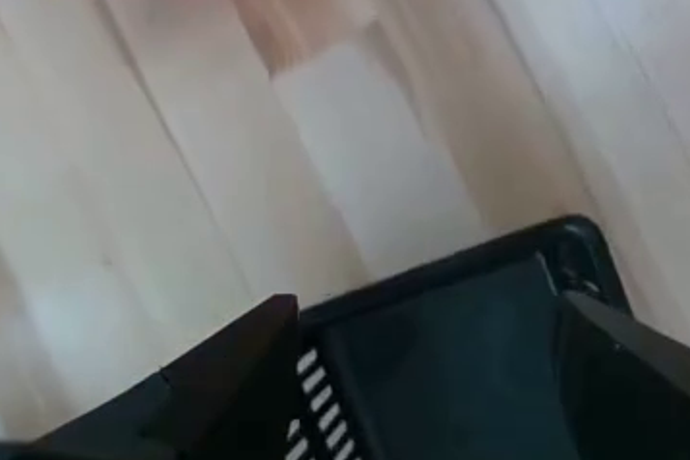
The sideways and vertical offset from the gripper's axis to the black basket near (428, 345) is 1.0 centimeters to the right and 6.4 centimeters down.
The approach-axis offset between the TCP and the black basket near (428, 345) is 9.5 centimeters.
